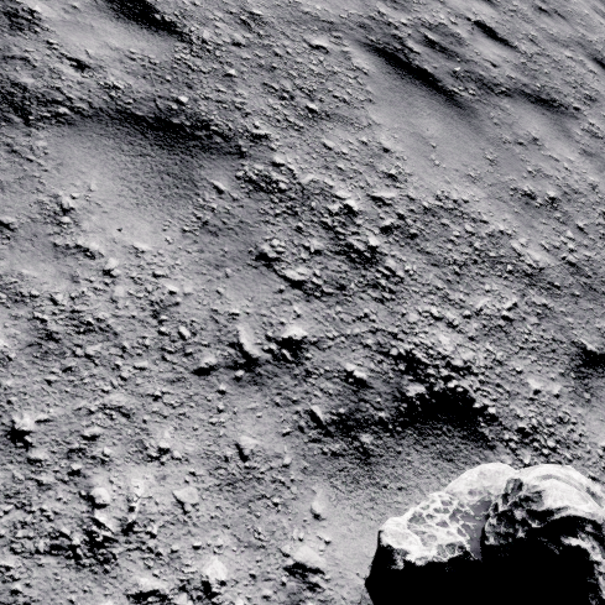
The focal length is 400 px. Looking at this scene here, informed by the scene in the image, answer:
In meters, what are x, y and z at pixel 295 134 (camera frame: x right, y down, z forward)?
(-0.06, -1.17, 2.71)

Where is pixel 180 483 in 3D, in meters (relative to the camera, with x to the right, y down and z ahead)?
(-0.49, 0.71, 1.57)

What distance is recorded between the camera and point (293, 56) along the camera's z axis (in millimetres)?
3105

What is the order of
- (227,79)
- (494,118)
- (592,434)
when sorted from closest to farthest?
(592,434), (227,79), (494,118)

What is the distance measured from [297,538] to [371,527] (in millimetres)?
342

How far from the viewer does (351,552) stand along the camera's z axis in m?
1.69

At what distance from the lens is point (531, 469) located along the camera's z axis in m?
1.43

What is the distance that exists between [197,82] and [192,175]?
0.83m

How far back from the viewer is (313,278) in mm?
2240

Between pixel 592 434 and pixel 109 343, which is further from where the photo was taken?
pixel 592 434

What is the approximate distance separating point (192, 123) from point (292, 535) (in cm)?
230

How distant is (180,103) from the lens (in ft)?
8.02

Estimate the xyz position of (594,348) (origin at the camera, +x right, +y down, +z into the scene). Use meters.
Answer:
(1.96, 0.30, 2.83)

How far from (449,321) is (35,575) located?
2279 millimetres

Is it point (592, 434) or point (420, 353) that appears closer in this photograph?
point (420, 353)

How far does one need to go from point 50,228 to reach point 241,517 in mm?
1558

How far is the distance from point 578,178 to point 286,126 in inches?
115

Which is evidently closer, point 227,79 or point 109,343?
point 109,343

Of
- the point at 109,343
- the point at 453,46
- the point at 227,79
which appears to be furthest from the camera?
the point at 453,46

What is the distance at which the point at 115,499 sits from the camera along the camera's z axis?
1.46m

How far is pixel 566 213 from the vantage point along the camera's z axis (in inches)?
138

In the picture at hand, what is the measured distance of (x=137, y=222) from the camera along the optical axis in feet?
6.51

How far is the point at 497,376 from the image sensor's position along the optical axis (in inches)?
94.8
